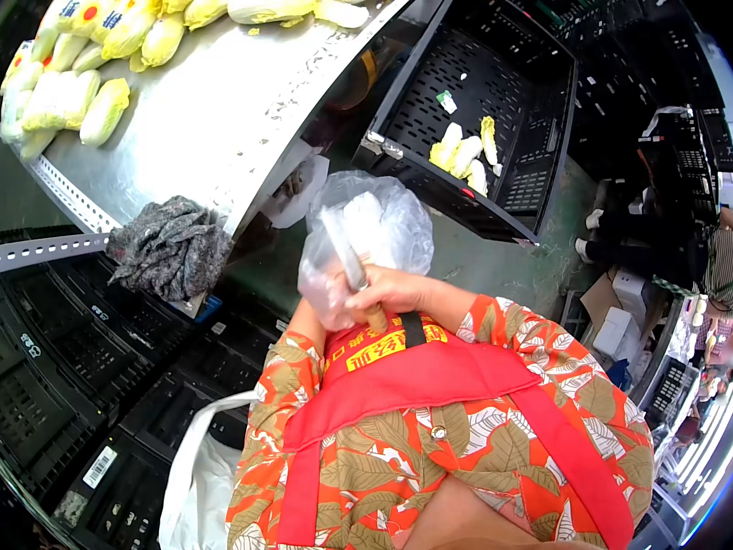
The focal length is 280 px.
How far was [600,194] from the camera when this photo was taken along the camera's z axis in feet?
3.730

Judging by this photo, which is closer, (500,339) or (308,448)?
(308,448)

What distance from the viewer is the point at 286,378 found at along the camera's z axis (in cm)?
33.9

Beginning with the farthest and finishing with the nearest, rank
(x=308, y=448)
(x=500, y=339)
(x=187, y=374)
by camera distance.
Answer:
1. (x=187, y=374)
2. (x=500, y=339)
3. (x=308, y=448)

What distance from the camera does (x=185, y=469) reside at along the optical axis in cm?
18.9

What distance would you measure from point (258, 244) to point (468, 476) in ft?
2.549

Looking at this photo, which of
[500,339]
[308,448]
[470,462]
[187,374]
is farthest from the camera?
[187,374]

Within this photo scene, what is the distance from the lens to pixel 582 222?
1237 millimetres

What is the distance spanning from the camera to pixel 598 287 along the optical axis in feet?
3.570

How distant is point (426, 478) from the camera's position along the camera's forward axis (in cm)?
16.7

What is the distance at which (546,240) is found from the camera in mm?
1274

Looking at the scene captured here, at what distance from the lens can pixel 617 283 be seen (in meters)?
1.061

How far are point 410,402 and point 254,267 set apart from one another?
0.985 m

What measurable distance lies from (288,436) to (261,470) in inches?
1.76

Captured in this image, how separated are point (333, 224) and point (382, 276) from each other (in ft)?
0.315

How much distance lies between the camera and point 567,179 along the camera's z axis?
1.155 metres

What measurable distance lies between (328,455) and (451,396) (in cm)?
11.3

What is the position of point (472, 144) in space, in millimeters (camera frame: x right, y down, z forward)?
(265, -318, 609)

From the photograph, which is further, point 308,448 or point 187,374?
point 187,374

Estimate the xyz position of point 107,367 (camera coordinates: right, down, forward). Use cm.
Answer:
(-46.5, 17.4, 32.8)

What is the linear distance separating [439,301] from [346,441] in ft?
0.727

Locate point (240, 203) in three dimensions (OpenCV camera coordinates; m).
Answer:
(-0.183, -0.105, 0.375)
